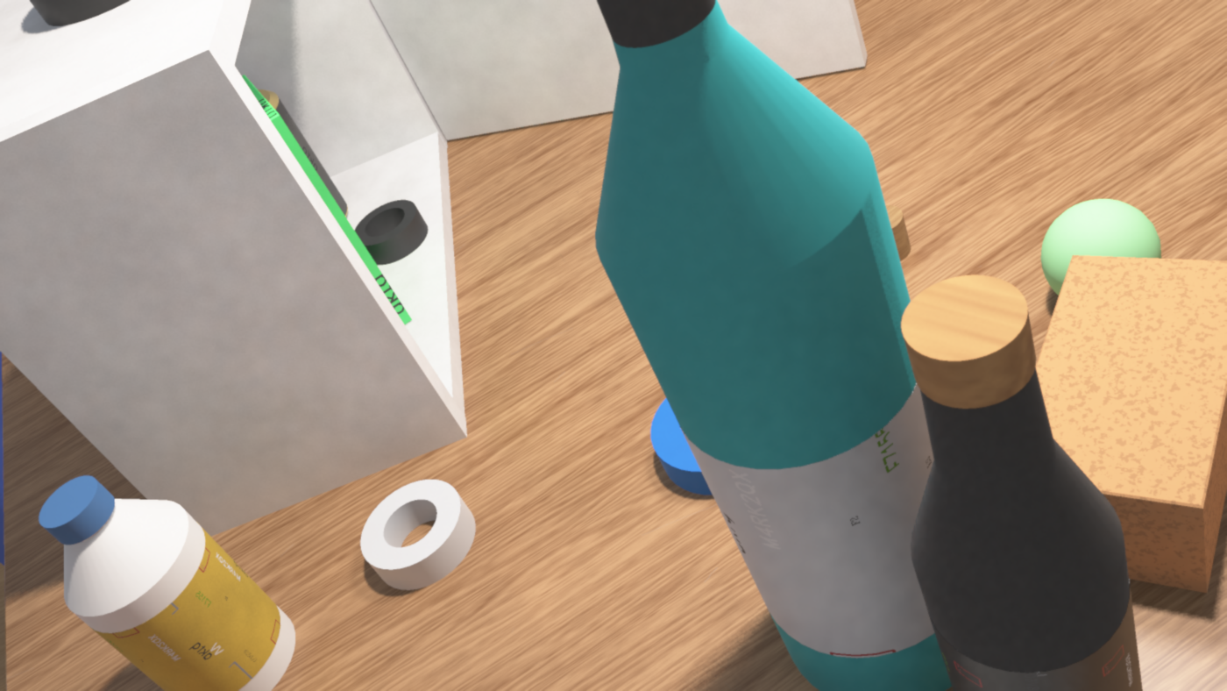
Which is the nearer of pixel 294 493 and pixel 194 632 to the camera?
pixel 194 632

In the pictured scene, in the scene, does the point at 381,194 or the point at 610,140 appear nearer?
the point at 610,140

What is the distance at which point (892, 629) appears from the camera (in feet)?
1.40

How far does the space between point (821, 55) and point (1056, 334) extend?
1.222ft

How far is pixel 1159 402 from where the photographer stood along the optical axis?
45.3cm

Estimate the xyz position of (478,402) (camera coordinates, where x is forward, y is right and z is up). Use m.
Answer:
(0.698, -0.083, -0.035)

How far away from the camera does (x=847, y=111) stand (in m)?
0.78

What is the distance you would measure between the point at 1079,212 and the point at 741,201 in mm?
306

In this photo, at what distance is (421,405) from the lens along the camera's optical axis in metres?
0.66

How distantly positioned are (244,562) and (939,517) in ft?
1.55

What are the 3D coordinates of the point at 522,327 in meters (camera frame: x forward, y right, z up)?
(0.735, -0.058, 0.012)

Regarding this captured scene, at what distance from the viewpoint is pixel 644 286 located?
33.0 centimetres

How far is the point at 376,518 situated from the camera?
24.66 inches

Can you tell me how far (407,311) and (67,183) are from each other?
261mm

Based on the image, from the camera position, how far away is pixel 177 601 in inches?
21.21

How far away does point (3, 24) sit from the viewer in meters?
0.68

